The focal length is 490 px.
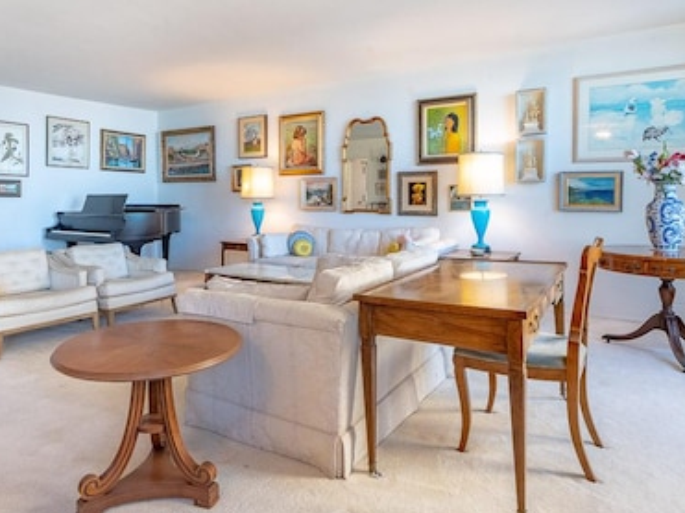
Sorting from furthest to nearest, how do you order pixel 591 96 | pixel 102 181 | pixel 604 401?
1. pixel 102 181
2. pixel 591 96
3. pixel 604 401

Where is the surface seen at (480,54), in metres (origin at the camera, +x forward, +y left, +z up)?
(5.20, -1.42, 2.14)

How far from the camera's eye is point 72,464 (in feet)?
7.12

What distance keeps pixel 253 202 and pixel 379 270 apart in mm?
4603

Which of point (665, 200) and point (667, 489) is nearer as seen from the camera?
point (667, 489)

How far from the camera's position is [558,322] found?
3147 mm

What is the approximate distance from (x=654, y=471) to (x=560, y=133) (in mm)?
3509

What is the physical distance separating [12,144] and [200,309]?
5.39 metres

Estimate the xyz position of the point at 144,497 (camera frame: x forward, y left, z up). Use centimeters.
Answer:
(192, 77, -92)

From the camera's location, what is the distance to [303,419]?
89.2 inches

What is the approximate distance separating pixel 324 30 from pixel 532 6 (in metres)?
1.68

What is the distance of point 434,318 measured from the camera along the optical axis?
80.0 inches

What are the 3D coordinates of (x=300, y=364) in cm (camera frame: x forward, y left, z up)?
(224, 20, -47)

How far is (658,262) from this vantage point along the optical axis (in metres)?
3.54

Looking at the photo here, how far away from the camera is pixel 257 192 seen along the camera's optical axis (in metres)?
6.37

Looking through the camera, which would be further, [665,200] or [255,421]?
[665,200]

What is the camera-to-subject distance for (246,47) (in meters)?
4.60

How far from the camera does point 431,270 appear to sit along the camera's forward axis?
9.88 feet

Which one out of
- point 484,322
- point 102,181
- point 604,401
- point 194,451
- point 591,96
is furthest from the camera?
point 102,181

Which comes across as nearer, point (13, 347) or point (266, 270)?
point (13, 347)

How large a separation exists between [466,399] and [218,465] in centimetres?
116

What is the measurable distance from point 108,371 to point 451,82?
193 inches

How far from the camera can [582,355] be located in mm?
2413
